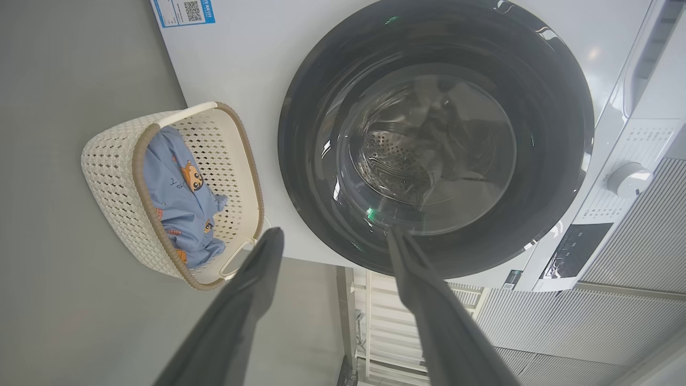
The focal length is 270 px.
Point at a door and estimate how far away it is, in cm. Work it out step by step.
Position in the image: (552, 123)
Edges: (277, 139), (592, 139)
Size in pixels = 592 - 277 = 315 px
True size: about 45.4 cm
Depth = focal length * true size / size in pixels = 270 * 45.4 / 315 = 38.9 cm
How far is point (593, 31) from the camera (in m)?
0.312
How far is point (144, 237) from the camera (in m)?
0.342
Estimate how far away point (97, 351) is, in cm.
39.0
